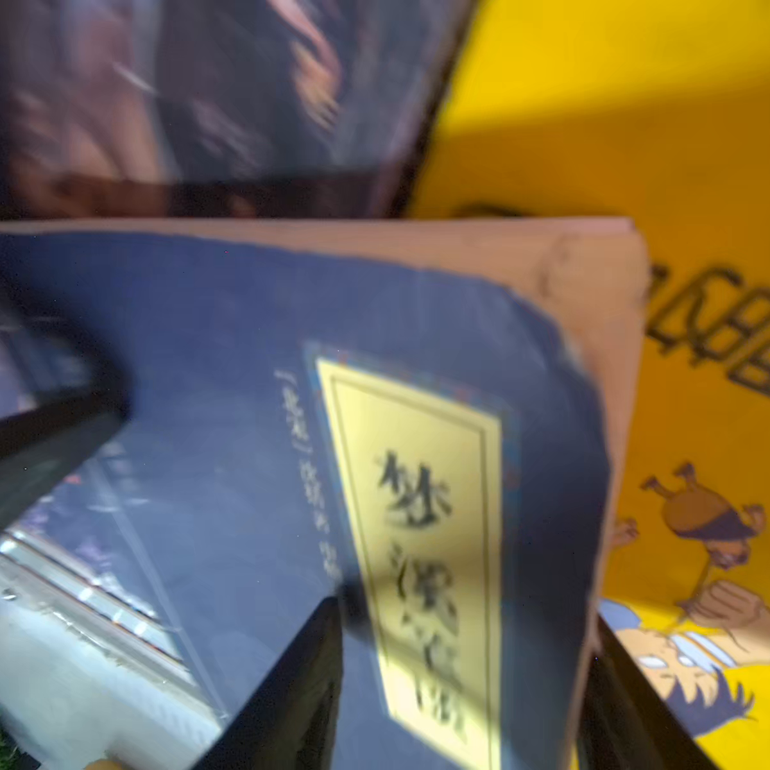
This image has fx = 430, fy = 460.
For the shortest reach from an image edge to the labelled book @ <257, 412>, should the arm enter from the left or right edge?

Left

Would the labelled book @ <257, 412> appear on the right or left if this photo were shown unmirrored?

Left

